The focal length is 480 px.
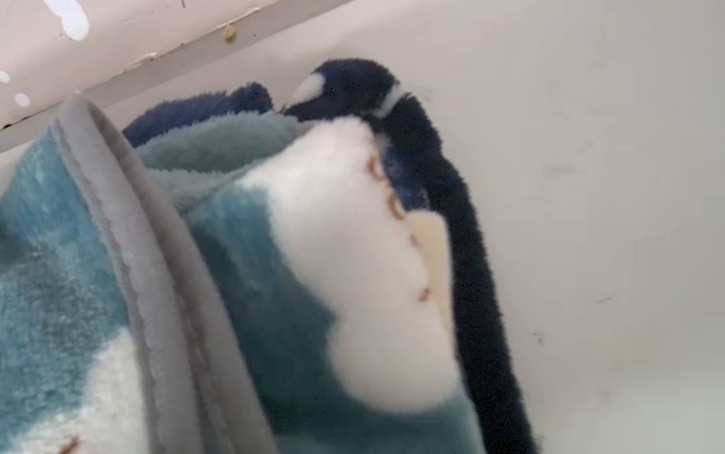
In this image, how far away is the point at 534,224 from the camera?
7.99 inches

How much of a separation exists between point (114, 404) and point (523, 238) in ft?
0.53

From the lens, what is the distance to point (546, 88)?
0.732 ft

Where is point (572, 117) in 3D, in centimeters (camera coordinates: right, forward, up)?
(7.6, 21.8, 3.7)

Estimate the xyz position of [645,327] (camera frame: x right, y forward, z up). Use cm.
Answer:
(9.2, 18.7, -3.3)

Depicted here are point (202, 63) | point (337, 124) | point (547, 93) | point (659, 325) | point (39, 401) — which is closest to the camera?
point (39, 401)

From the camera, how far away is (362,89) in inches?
7.86

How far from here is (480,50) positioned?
0.23m

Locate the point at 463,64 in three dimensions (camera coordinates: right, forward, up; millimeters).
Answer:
(39, 232, 62)

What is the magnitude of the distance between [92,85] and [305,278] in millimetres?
263

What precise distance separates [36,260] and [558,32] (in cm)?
21.5

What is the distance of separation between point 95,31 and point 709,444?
32.3 centimetres

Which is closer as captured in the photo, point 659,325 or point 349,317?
point 349,317

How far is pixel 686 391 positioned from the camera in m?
0.18

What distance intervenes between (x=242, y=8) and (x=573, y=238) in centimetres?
20.5

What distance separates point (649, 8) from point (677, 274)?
10.0cm

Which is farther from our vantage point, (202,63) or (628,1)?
(202,63)

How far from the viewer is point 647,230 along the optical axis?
199mm

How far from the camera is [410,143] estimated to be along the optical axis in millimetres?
201

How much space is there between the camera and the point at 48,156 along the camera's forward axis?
0.333 feet

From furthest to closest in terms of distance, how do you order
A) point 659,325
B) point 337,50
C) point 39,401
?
point 337,50 > point 659,325 > point 39,401

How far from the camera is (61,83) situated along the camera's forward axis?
28.0 cm

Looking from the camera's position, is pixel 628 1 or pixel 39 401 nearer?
pixel 39 401
